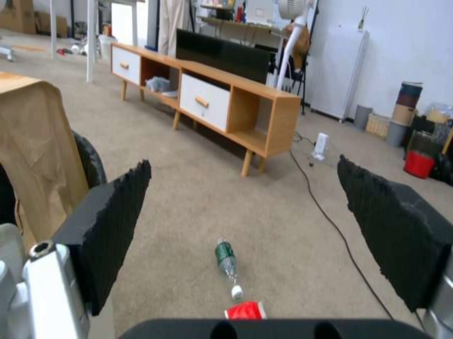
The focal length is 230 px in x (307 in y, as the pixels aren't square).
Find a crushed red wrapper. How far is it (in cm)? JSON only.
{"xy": [249, 310], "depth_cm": 61.0}
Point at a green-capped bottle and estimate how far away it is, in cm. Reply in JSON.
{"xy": [224, 251], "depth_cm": 74.9}
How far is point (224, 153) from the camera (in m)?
1.60
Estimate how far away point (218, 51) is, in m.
1.76
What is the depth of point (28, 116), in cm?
23.2
